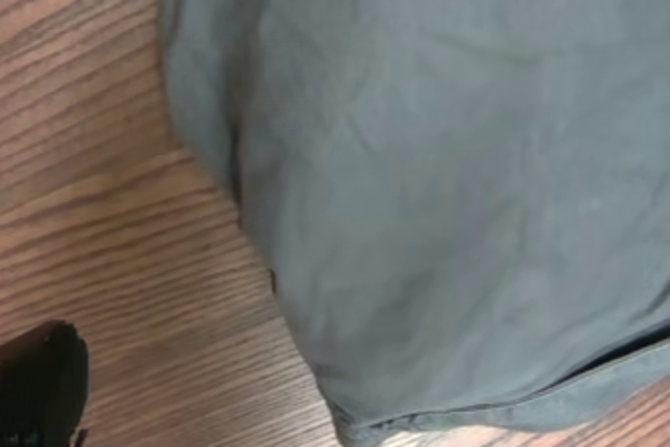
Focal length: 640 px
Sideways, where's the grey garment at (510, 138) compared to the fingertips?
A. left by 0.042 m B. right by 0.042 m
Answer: B
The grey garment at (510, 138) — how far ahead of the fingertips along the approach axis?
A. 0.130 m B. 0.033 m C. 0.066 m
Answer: A
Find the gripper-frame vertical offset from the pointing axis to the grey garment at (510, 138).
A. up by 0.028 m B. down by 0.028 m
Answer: B
